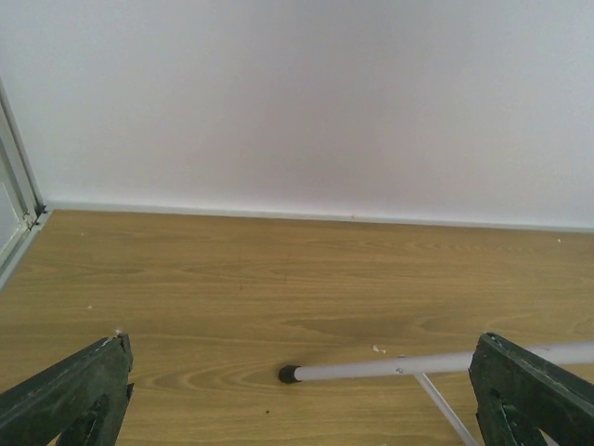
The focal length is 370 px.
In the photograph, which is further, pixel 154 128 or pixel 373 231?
pixel 373 231

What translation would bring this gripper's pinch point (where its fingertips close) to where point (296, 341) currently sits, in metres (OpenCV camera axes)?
(0.000, 0.107, 0.356)

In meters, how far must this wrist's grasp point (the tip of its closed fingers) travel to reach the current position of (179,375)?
0.350

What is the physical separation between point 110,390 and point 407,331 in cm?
46.0

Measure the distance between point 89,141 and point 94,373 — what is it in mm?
558

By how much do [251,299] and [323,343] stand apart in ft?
0.363

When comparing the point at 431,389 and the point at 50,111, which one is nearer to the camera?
the point at 431,389

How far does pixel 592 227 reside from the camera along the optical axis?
785 mm

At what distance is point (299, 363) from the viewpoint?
0.428 metres

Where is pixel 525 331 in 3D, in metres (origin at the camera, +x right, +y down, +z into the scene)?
(0.333, 0.151, 0.522)

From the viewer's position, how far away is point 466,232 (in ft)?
2.266

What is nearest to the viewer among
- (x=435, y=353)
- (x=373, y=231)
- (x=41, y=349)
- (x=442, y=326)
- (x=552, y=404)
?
(x=552, y=404)

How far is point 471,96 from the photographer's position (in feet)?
1.845

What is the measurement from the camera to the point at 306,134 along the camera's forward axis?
57.5 centimetres

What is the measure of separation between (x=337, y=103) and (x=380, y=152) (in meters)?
0.120

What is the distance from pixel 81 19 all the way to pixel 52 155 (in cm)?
21.1

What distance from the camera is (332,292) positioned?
0.523 m

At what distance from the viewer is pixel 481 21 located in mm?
494

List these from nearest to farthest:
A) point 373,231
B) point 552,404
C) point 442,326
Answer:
point 552,404, point 442,326, point 373,231

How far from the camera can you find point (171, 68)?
490 millimetres

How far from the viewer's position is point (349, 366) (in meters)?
0.416

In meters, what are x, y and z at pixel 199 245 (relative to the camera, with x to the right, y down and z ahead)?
(-0.147, 0.029, 0.554)

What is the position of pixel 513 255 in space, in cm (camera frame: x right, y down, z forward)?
(39.8, 5.1, 65.9)

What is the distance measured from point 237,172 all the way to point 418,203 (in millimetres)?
344

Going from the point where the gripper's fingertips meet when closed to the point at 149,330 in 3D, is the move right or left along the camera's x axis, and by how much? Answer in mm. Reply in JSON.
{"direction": "left", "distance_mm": 174}

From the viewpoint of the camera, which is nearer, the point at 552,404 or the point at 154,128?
the point at 552,404

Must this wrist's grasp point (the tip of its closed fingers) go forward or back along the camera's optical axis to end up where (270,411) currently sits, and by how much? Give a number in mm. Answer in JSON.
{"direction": "forward", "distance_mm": 286}
